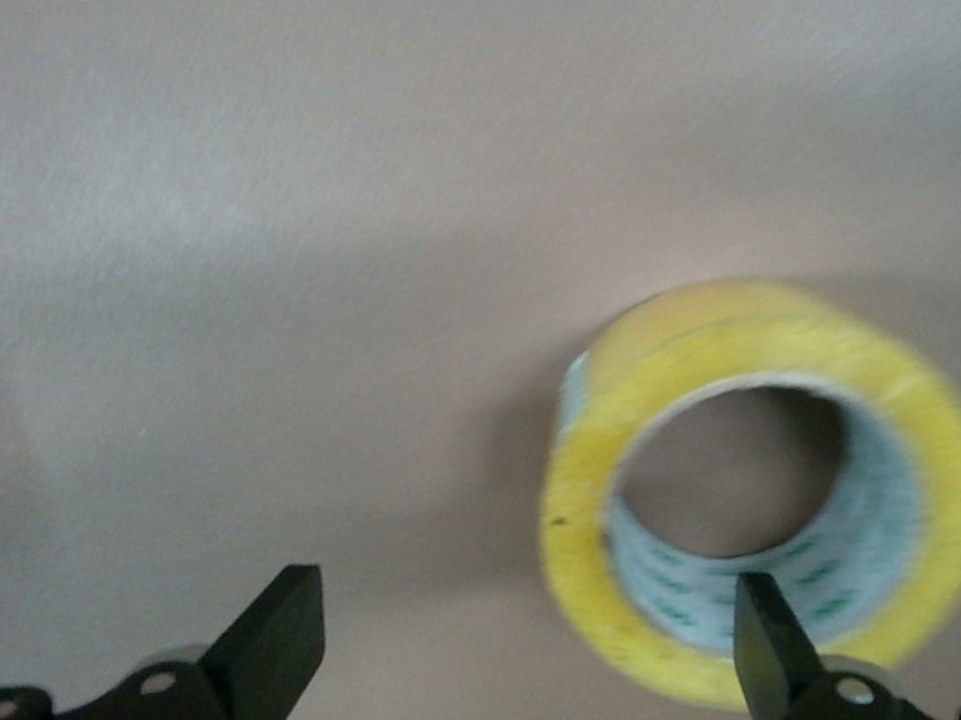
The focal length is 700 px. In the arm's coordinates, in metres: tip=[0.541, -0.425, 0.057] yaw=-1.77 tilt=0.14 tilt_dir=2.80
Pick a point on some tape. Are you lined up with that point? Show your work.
Tape: pixel (871, 576)
Where the gripper would land: (545, 493)
Offset right in the picture ≈ 0.092 m
Offset up in the picture ≈ -0.009 m
Picture right, in the arm's axes = (cos(yaw), sin(yaw)) = (cos(-1.77), sin(-1.77)) = (-0.198, -0.980)
Picture up, in the arm's axes = (-sin(yaw), cos(yaw)) = (0.980, -0.198)
Move = offset right * picture right + offset up * picture up = 0.092 * (-0.198, -0.980) + (-0.009) * (0.980, -0.198) = (-0.027, -0.088) m
Target = tip + move = (0.541, -0.425) + (-0.027, -0.088) = (0.514, -0.513) m
Length of the move = sqrt((-0.027)^2 + (-0.088)^2) = 0.092 m
Lined up (within 0.02 m)? 0.092 >= 0.02, so no
